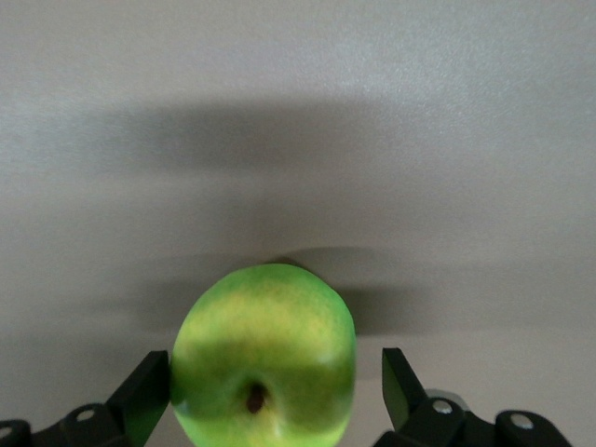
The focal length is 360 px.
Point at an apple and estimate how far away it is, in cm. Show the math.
Position in the image: (264, 365)
Opposite edges: (172, 355), (354, 355)
Size in pixels = 354 - 172 = 182 px
Actual size ≈ 7.1 cm
Depth = focal length * actual size / size in pixels = 360 * 7.1 / 182 = 14.0 cm
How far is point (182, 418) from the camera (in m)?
0.137
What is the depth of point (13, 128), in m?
0.170
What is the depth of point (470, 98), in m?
0.152
